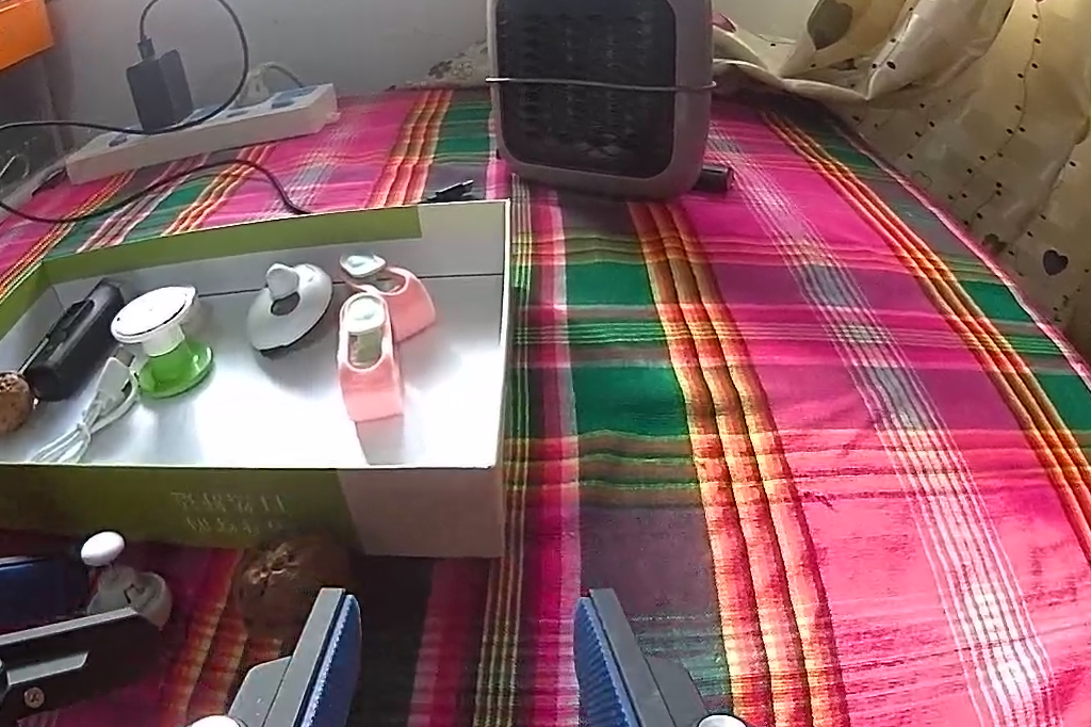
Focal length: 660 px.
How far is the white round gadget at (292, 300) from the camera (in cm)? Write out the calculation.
Physical size ≈ 3.8 cm
Opposite edges: (268, 352), (310, 264)
Apparent size = √((310 − 268)² + (352 − 264)²) = 98 px
Distance = focal length × physical size / apparent size = 660 × 3.8 / 98 = 25.6 cm
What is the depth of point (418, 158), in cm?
40.0
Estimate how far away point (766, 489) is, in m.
0.179
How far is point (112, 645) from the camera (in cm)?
13.4
